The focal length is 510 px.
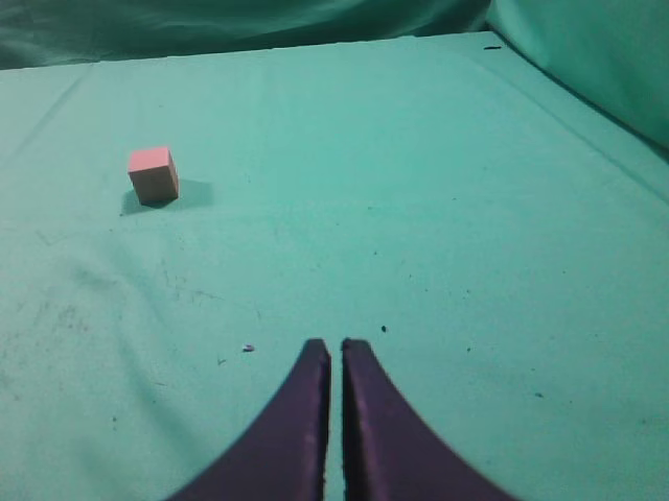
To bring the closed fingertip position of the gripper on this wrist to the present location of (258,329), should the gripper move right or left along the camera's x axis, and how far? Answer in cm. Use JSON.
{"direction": "left", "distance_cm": 4.4}

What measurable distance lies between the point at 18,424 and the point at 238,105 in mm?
360

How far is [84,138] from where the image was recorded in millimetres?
502

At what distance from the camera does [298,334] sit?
0.292m

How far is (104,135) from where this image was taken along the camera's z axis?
504 millimetres

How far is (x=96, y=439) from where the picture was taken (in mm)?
251

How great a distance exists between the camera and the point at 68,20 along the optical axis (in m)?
0.651

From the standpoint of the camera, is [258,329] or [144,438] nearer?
[144,438]

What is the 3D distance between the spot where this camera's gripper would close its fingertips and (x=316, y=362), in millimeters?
21

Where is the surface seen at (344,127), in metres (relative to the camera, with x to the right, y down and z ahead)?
(0.007, -0.097, 0.478)

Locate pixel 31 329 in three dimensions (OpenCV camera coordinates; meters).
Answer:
(-0.183, 0.059, 0.311)

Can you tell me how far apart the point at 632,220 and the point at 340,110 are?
277 mm

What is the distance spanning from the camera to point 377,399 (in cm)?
8.8

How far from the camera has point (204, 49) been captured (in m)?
0.679

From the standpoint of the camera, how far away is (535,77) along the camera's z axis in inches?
20.70

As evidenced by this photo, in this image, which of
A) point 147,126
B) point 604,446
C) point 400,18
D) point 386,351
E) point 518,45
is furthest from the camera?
point 400,18

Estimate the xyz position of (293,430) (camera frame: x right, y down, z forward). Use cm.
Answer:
(-0.7, 3.0, 7.8)

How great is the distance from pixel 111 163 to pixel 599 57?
441 millimetres

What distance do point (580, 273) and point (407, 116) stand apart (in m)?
0.234

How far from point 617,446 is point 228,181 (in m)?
0.319

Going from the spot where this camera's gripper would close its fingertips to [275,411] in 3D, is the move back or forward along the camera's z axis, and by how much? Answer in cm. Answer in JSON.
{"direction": "back", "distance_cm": 3.7}

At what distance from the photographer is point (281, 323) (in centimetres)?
29.9

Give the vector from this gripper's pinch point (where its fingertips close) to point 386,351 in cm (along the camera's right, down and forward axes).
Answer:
(2.8, 3.9, 15.7)

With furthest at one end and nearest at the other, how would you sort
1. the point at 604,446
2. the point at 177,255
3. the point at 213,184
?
the point at 213,184 > the point at 177,255 > the point at 604,446

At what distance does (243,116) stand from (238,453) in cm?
47.0

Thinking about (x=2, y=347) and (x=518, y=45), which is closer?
(x=2, y=347)
